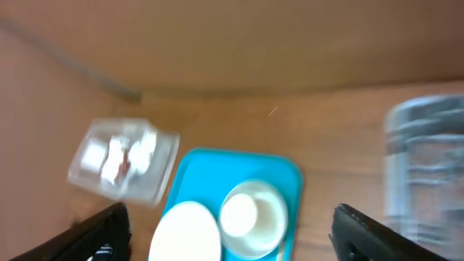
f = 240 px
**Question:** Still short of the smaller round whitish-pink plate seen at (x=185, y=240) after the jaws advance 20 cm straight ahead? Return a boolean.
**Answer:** True

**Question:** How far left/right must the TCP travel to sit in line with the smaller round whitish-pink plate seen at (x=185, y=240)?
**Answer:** About 9.2 cm left.

